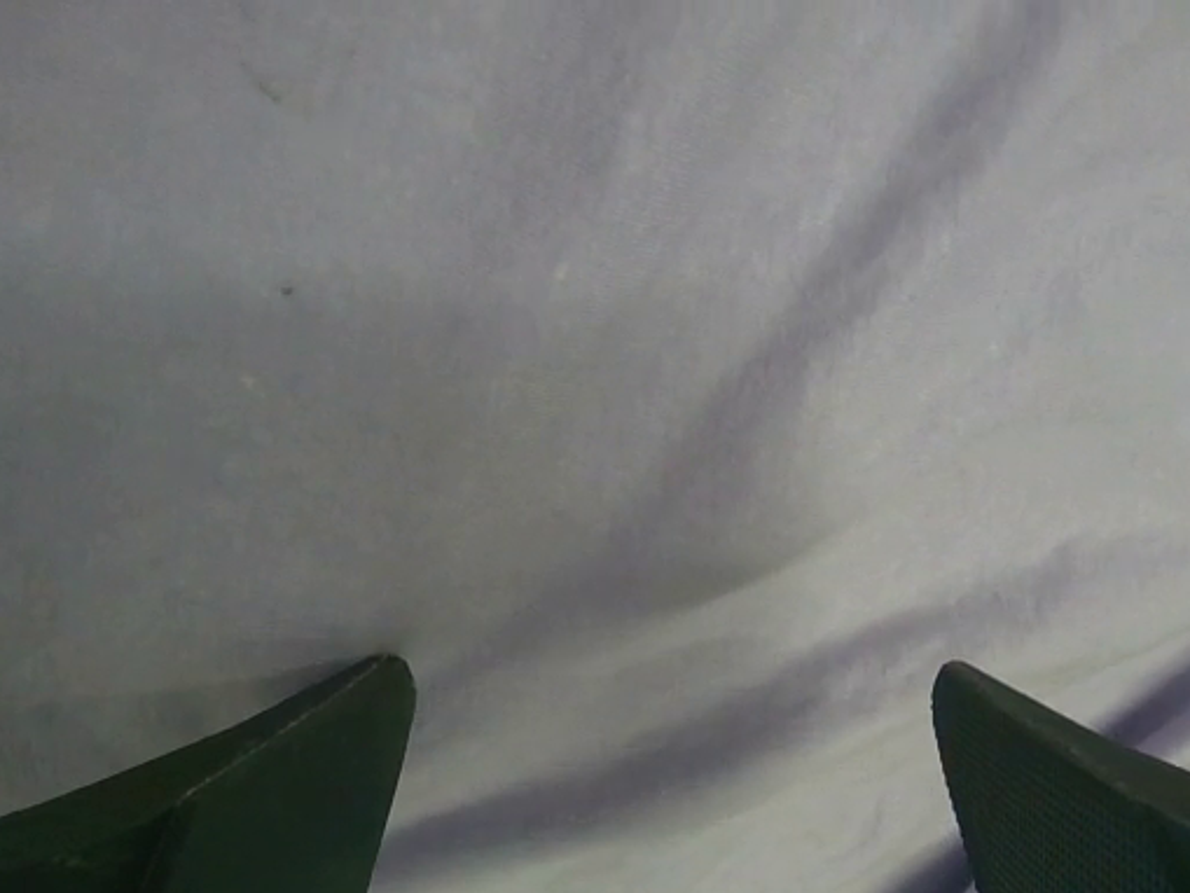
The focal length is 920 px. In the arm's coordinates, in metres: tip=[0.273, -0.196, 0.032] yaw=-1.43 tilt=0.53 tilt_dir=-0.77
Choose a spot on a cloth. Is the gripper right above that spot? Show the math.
Cloth: at (660, 368)
Going straight down, the gripper lands at: (619, 618)
Error right in the picture ≈ 0.008 m
Error up in the picture ≈ 0.045 m
Picture right, in the arm's axes = (cos(yaw), sin(yaw)) = (cos(-1.43), sin(-1.43)) = (0.140, -0.990)
Picture up, in the arm's axes = (-sin(yaw), cos(yaw)) = (0.990, 0.140)
Move = error right × picture right + error up × picture up = 0.008 × (0.140, -0.990) + 0.045 × (0.990, 0.140) = (0.046, -0.002) m
Target = tip + move = (0.273, -0.196) + (0.046, -0.002) = (0.319, -0.198) m
Length of the move = √(0.046² + (-0.002)²) = 0.046 m
Lined up (within 0.02 m)? 0.046 ≥ 0.02, so no
